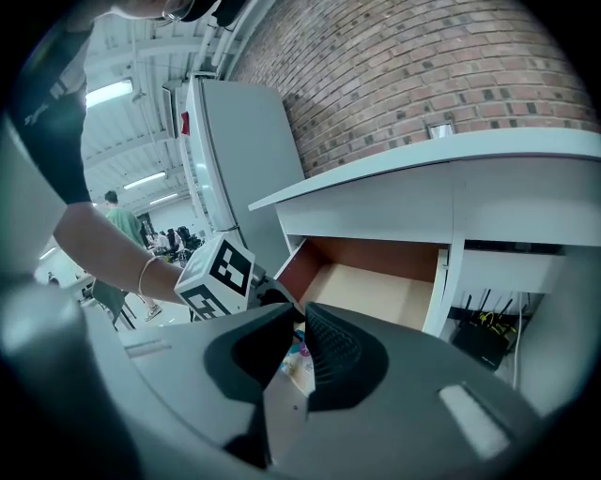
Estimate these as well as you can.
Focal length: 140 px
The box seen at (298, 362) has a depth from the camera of 22cm.
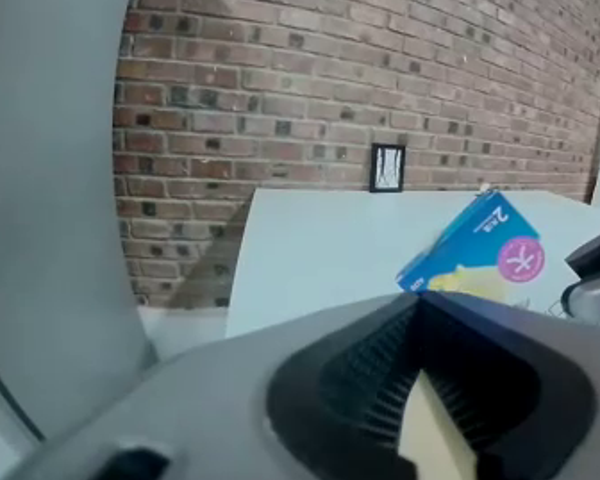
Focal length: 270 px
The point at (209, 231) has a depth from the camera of 84cm.
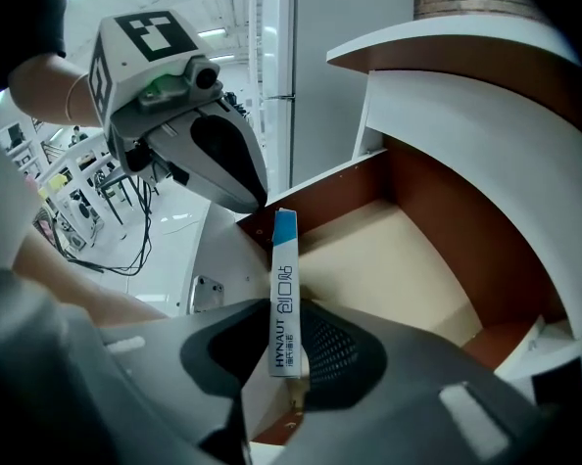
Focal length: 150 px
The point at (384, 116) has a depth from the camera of 14cm.
